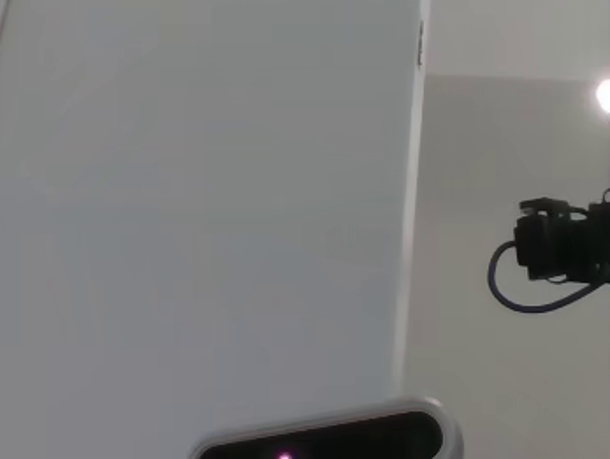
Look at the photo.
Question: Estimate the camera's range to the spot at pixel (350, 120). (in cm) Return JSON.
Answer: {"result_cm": 94}

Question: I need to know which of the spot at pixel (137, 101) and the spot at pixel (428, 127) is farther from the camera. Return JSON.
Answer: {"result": "spot at pixel (428, 127)"}

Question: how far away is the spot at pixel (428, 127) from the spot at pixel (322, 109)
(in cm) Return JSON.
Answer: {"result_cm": 121}

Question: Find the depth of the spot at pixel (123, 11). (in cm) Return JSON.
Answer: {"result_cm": 100}

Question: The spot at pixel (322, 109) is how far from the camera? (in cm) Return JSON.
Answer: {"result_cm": 94}

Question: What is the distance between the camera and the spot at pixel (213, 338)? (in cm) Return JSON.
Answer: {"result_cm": 87}

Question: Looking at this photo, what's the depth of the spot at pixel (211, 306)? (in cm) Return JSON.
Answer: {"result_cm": 88}

